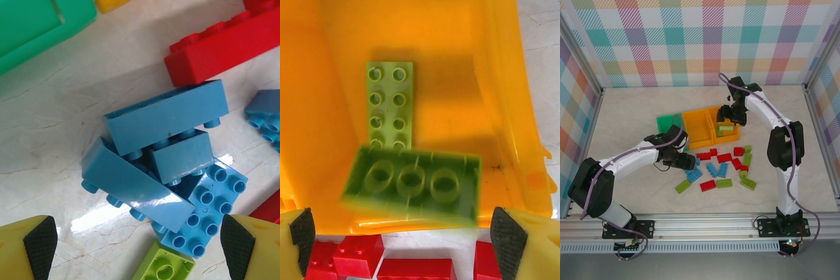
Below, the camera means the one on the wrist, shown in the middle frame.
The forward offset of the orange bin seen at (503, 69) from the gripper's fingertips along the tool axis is 0.017 metres.
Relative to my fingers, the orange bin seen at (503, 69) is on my right.
